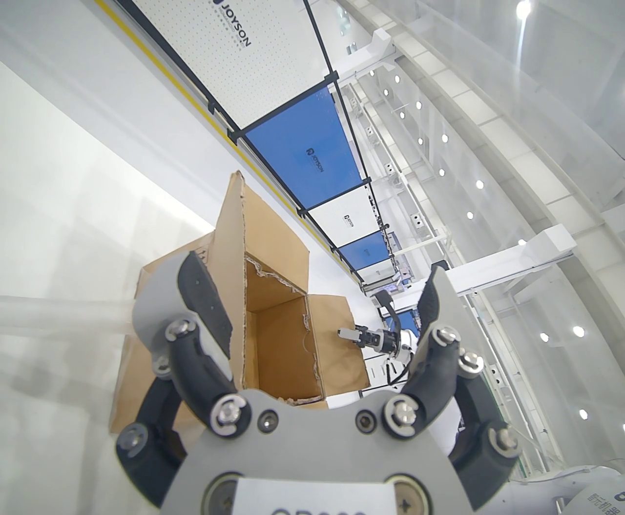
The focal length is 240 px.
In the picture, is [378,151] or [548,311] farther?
[378,151]

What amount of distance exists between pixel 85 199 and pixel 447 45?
7242mm

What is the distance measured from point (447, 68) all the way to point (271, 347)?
720.1 centimetres

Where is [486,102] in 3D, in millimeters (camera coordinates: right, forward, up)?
(3553, 4624, 3269)

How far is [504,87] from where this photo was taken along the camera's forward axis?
4.10 metres

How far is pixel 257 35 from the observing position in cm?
167.9

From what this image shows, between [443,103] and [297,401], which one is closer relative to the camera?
[297,401]

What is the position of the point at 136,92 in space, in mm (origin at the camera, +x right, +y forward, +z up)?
(-1147, 1391, 1051)

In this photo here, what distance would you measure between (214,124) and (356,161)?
1.85 m

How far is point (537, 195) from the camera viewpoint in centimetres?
396.3

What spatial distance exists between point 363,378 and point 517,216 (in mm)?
5739

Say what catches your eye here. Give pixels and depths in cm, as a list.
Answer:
- box (317, 297): 57.9 cm

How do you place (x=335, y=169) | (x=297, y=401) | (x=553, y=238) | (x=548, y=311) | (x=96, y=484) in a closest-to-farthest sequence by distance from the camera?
1. (x=96, y=484)
2. (x=297, y=401)
3. (x=335, y=169)
4. (x=553, y=238)
5. (x=548, y=311)

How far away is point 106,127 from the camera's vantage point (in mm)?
1108

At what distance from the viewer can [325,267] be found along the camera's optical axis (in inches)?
153.81

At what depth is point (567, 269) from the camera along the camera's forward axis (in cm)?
401.0

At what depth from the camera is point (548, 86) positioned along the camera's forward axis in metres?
3.32

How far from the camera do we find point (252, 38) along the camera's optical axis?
1.69 metres
